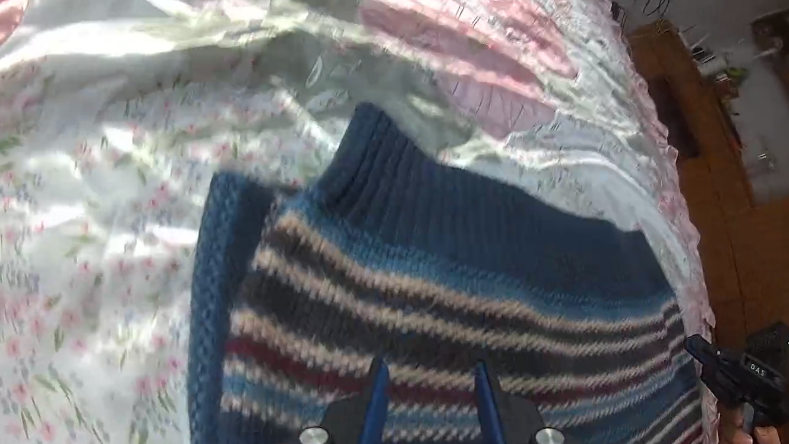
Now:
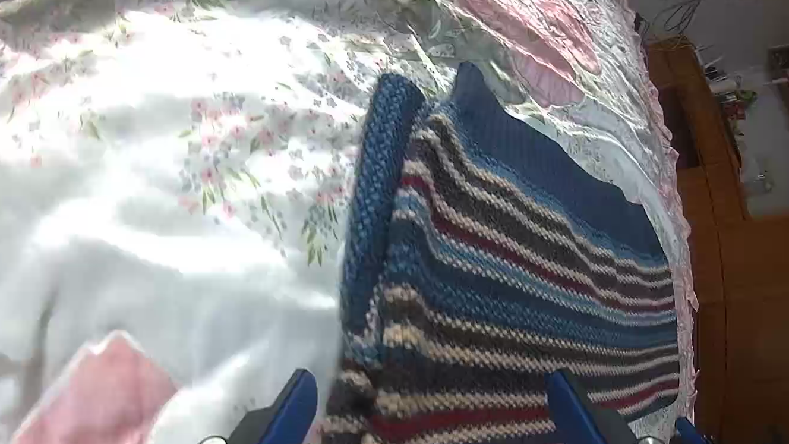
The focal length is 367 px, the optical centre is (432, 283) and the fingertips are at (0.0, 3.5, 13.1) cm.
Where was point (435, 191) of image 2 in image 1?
[296, 339]
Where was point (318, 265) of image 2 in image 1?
out of view
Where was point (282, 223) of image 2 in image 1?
[104, 434]
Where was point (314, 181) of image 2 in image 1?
[133, 367]
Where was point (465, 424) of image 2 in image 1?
out of view
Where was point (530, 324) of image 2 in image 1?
out of view
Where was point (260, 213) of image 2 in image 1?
[77, 427]
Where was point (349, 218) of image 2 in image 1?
[188, 402]
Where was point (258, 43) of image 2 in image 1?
[55, 183]
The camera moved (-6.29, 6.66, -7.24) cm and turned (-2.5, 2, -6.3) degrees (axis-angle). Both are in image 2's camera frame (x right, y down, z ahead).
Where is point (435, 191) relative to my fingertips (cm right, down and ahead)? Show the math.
Same point in image 1: (296, 339)
Lens distortion: small
With the camera's turn undone = (296, 339) rotated by (2.5, -2, 6.3) degrees = (277, 307)
Disparity in x = 277 - 435 = -158 px
Pixels from centre = 277 - 432 = -155 px
Depth = (focal length × move right - pixels from centre × move ahead) / disparity = (367 × (-6.29) - (-155) × (-7.24)) / (-158) = (-2308.43 - 1122.2) / (-158) = -3430.63 / (-158) = 21.7 cm
Right of the camera = (x - centre x) × depth / focal length = (435 - 432) × 21.7 / 367 = 0.2 cm
Down from the camera = (y - centre y) × depth / focal length = (191 - 283) × 21.7 / 367 = -5.4 cm
Offset = (right, down, depth) - fingertips = (0.2, -5.4, 21.7) - (0.0, 3.5, 13.1) = (0.2, -8.9, 8.6) cm
Is that point where the fingertips would close? no
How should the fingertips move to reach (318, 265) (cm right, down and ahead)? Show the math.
Same point in image 1: out of view, so can't triangulate
Depth ≈ 17.0 cm
Right of the camera ≈ -5.5 cm
Down from the camera ≈ -0.9 cm
Offset = (right, down, depth) - fingertips = (-5.5, -0.9, 17.0) - (0.0, 3.5, 13.1) = (-5.5, -4.4, 3.9) cm
Is that point where the fingertips would close? no
